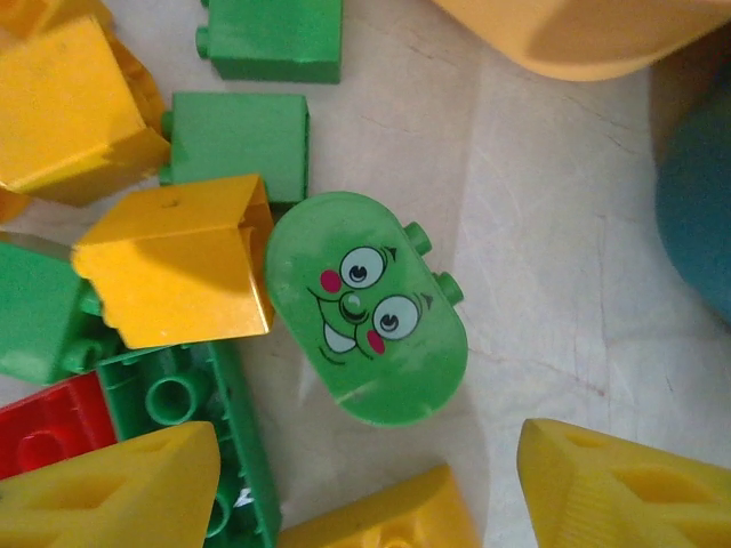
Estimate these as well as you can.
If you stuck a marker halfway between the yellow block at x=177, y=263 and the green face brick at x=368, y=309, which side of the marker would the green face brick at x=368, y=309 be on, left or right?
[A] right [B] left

[A]

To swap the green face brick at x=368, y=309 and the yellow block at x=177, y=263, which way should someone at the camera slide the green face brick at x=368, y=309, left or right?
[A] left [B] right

[A]

